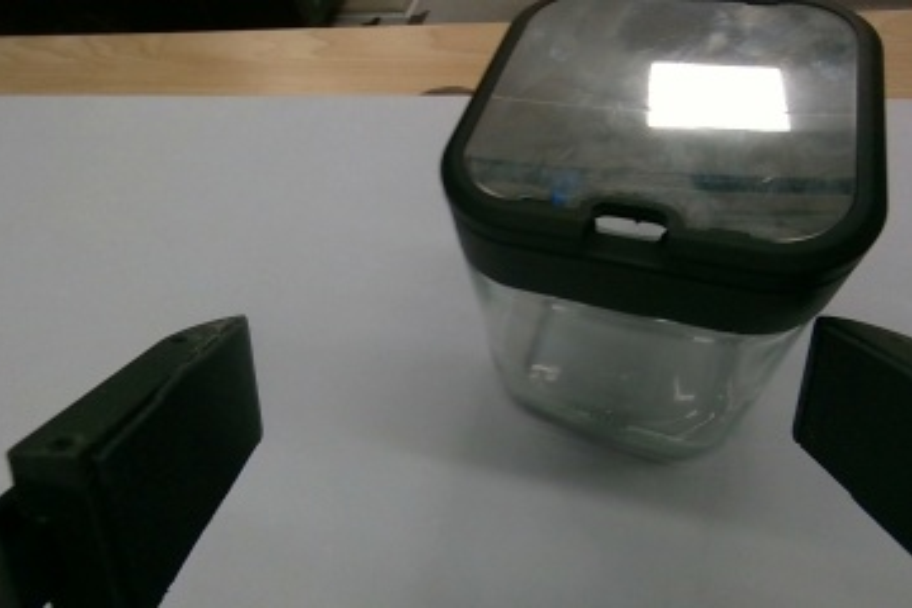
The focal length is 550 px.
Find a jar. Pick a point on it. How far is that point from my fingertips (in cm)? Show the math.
Where the fingertips would meet: pixel (523, 335), depth ≈ 11.2 cm
Jar: pixel (662, 216), depth ≈ 8.8 cm
Ahead = object depth - fingertip depth = 8.8 - 11.2 = -2.4 cm
Right of the fingertips ≈ 2.0 cm
Down from the fingertips ≈ -2.0 cm
Distance = √(ahead² + right² + down²) = √((-2.4)² + 2.0² + (-2.0)²) = 3.7 cm
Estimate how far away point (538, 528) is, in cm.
14.7
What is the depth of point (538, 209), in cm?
9.3
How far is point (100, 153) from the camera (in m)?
0.274
